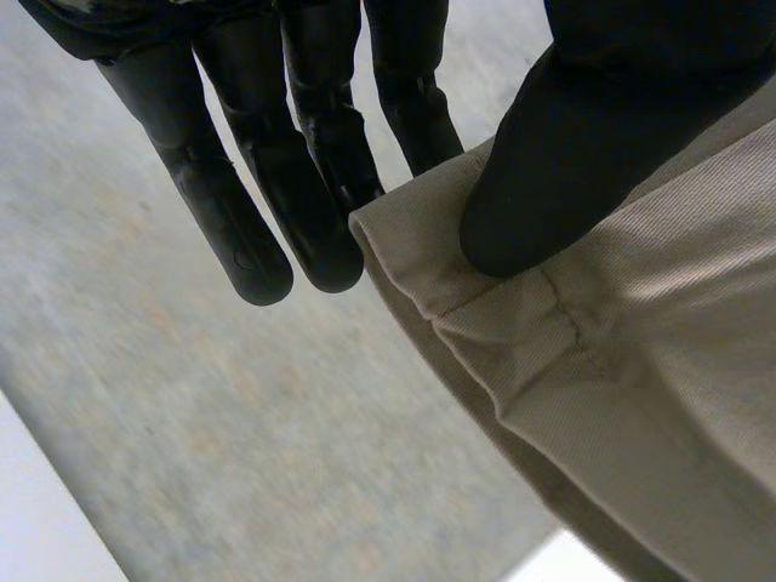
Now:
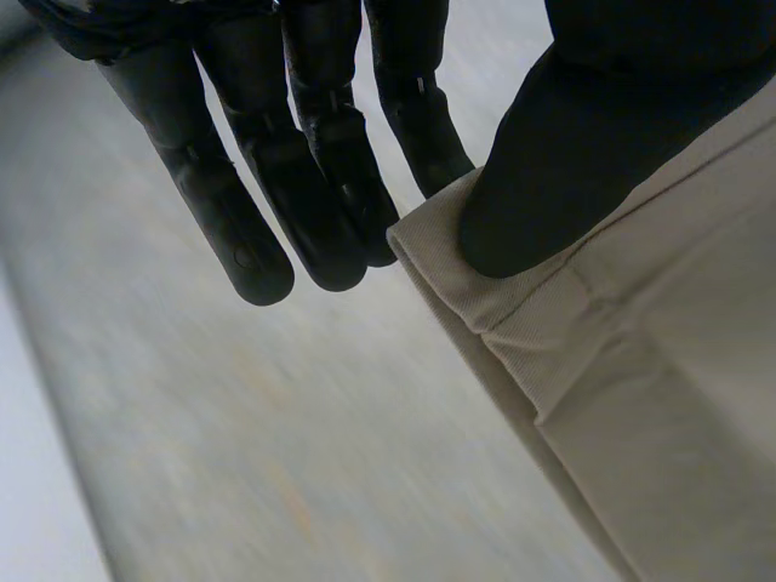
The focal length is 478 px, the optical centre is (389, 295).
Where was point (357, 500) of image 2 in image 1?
[211, 315]
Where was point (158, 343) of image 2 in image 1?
[12, 172]
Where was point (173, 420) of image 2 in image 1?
[37, 245]
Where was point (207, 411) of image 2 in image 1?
[73, 239]
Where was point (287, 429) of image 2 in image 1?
[151, 259]
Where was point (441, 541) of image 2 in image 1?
[276, 344]
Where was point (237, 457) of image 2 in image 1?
[104, 280]
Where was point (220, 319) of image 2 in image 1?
[80, 155]
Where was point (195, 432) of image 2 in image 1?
[61, 257]
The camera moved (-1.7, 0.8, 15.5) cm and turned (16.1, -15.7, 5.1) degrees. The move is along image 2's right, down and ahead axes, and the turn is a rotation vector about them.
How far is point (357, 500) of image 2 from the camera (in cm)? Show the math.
In image 1: (211, 315)
Lens distortion: small
Corrected for the turn = (211, 315) rotated by (-16.1, 15.7, -5.1) degrees = (353, 460)
Disparity in y = 460 - 500 = -40 px
Pixels from centre = 460 - 295 = 165 px
Depth = (focal length × move down - pixels from centre × move ahead) / disparity = (478 × 0.8 - 165 × 15.5) / (-40) = (382.4 - 2557.5) / (-40) = -2175.1 / (-40) = 54.4 cm
